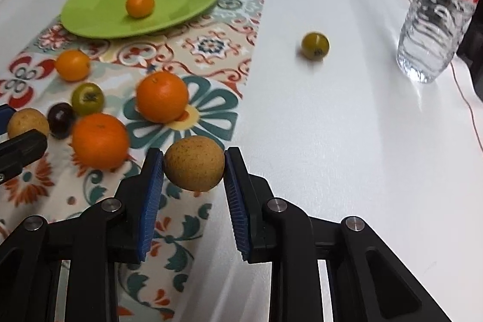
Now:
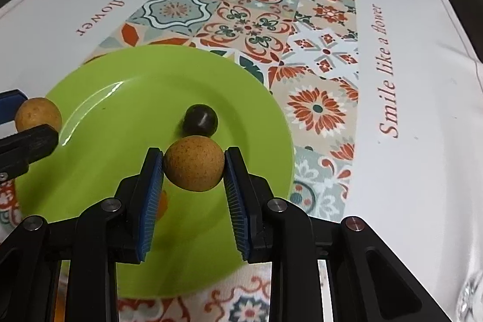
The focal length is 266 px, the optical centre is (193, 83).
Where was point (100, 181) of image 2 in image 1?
[115, 14]
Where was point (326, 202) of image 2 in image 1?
[249, 5]
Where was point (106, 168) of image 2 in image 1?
[118, 9]
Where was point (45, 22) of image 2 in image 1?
out of view
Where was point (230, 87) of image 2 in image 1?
out of view
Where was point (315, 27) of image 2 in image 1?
out of view
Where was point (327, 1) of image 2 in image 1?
out of view
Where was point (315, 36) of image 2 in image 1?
out of view
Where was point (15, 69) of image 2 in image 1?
out of view
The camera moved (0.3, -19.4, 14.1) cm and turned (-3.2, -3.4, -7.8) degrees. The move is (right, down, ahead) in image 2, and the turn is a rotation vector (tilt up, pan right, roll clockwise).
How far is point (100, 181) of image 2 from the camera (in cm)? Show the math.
In image 1: (115, 14)
Lens distortion: too large to triangulate
Depth by eye ≈ 18.3 cm
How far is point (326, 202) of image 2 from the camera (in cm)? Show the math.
In image 1: (249, 5)
Lens distortion: too large to triangulate
Depth by eye ≈ 16.8 cm
